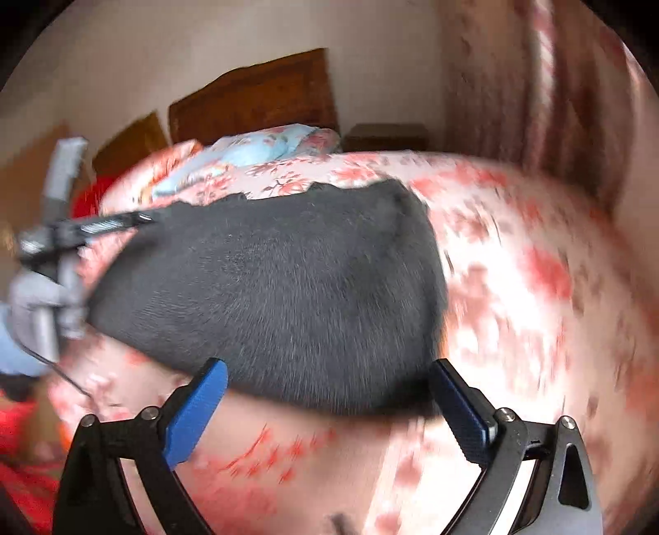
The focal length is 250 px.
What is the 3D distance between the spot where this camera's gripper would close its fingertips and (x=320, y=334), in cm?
3.7

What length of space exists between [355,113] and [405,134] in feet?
1.52

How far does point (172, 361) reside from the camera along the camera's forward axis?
17.7 cm

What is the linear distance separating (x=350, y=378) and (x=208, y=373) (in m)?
0.08

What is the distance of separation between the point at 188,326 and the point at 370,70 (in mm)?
1765

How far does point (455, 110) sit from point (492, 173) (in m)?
1.04

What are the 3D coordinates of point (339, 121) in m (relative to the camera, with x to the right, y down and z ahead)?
(0.082, -1.160, 1.507)

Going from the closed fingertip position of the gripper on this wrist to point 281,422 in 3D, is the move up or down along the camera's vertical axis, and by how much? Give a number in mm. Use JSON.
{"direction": "down", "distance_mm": 51}

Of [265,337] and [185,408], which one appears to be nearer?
[185,408]

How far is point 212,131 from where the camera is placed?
1.62 meters

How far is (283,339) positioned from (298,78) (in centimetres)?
177.2

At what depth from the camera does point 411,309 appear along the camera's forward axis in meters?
0.16

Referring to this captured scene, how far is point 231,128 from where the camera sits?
1.57 m

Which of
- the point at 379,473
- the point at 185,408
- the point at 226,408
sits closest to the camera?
the point at 185,408

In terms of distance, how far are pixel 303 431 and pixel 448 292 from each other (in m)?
0.15

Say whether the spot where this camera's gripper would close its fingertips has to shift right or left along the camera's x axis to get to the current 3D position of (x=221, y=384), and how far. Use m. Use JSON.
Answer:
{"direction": "left", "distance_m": 0.050}

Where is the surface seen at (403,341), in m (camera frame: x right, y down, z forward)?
(0.046, 0.034, 0.149)

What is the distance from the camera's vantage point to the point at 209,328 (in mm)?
183

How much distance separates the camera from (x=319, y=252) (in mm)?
214

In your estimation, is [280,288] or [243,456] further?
[280,288]

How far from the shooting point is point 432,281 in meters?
0.17

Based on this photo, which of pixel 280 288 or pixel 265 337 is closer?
pixel 265 337

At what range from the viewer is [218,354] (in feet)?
0.56

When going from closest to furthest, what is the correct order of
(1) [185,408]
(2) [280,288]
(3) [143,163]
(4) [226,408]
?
(1) [185,408]
(4) [226,408]
(2) [280,288]
(3) [143,163]

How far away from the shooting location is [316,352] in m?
0.16

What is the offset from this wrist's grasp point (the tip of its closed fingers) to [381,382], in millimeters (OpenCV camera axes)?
(30, 20, 10)

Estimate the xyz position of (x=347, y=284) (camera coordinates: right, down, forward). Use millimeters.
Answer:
(14, -1, 185)
